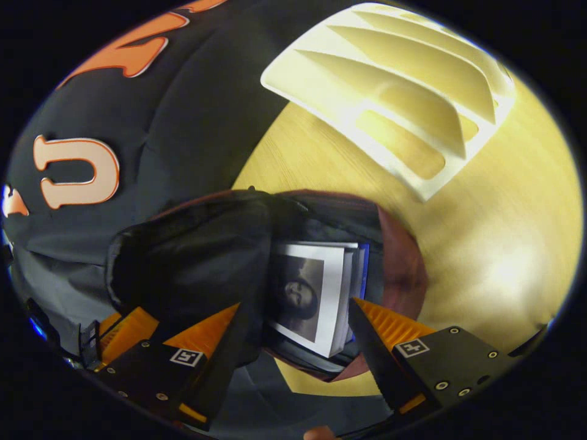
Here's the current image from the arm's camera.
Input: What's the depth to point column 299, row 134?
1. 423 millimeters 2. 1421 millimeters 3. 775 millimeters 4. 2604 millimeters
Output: 1. 423 millimeters
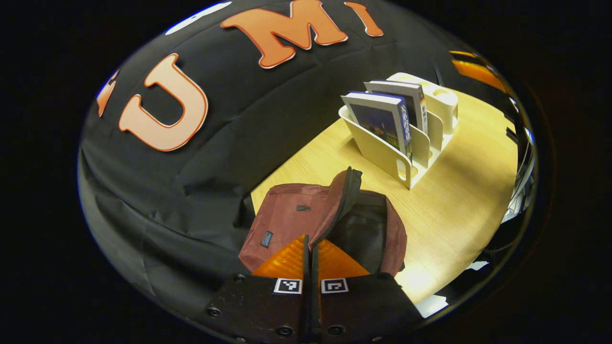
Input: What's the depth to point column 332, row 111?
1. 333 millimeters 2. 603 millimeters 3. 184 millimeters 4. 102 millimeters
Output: 2. 603 millimeters
